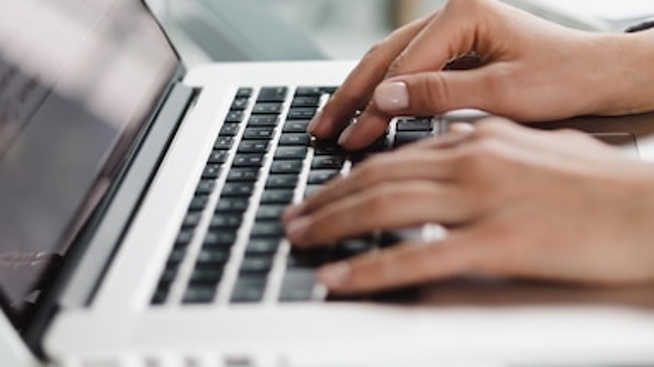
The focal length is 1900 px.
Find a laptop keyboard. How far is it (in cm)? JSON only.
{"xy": [258, 200], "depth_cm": 80.9}
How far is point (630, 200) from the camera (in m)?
0.716
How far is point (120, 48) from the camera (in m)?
0.939
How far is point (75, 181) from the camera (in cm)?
80.8
